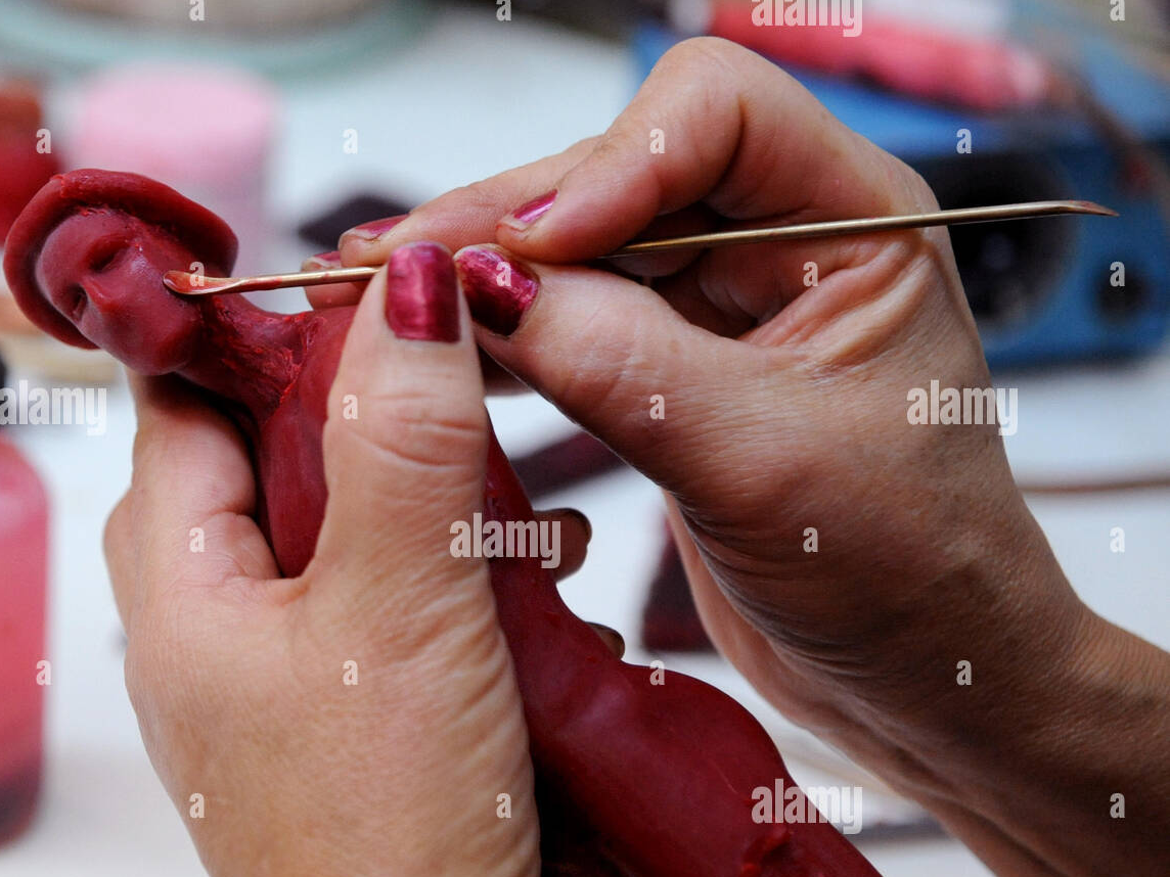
### So how far is the red wax figure at pixel x=588, y=720 from the thin metal rod at pixel x=676, y=242?
8.7 centimetres

### how long is the thin metal rod at pixel x=676, y=242 actually, not in the image
16.8 centimetres

### So how far away from us is the thin metal rod at pixel x=676, y=242 in this picture?
42.4 centimetres

